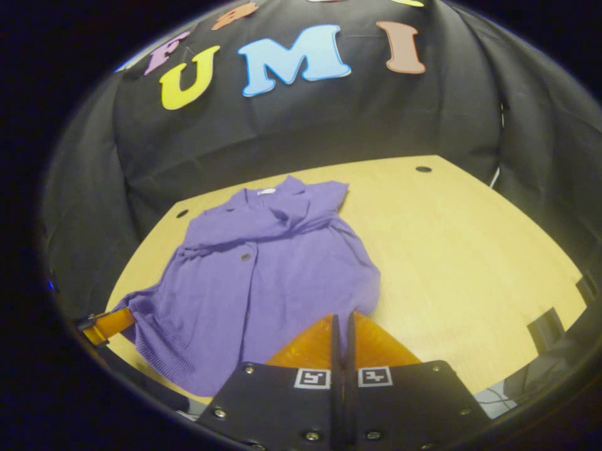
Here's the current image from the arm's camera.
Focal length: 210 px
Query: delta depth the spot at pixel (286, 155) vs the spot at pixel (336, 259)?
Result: 14.5 in
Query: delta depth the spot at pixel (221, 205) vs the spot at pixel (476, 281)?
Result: 14.3 in
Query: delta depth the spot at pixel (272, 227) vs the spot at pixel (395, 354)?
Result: 11.7 in
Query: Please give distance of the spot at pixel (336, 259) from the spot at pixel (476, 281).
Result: 8.5 in
